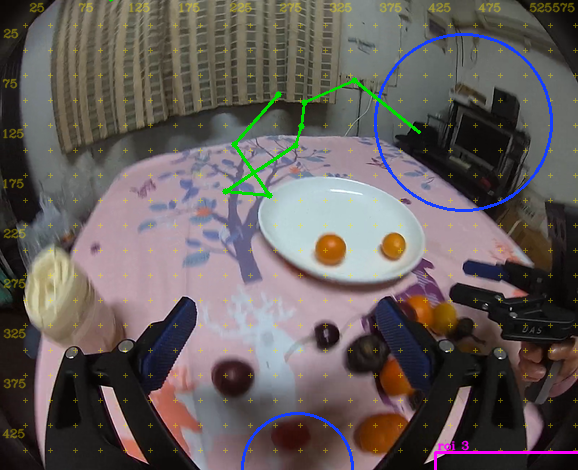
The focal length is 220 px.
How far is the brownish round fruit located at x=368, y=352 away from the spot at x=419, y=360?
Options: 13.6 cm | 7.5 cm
13.6 cm
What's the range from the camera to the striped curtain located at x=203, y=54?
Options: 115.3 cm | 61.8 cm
61.8 cm
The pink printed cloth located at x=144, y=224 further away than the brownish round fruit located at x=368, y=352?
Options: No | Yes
Yes
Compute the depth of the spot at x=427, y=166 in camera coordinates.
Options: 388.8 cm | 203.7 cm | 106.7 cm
106.7 cm
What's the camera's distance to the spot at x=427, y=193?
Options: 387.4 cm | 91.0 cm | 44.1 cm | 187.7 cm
44.1 cm
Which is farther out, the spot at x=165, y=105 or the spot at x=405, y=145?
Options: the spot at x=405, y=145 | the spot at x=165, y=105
the spot at x=405, y=145
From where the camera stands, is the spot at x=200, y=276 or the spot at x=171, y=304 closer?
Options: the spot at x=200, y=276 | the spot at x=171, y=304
the spot at x=171, y=304
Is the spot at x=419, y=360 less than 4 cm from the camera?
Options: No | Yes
No
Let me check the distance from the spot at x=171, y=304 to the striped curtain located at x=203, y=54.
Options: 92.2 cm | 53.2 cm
92.2 cm
